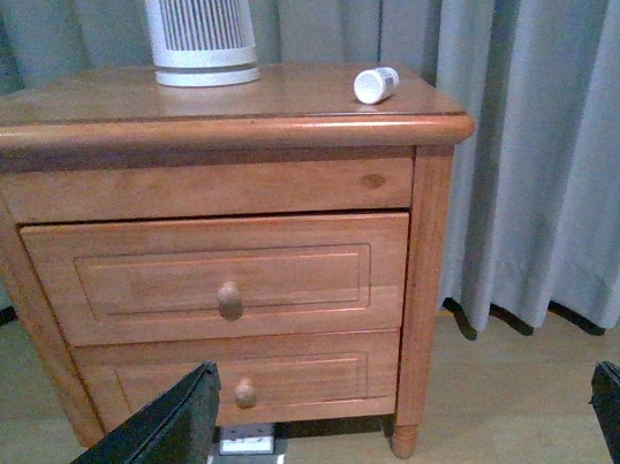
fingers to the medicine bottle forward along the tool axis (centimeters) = 38
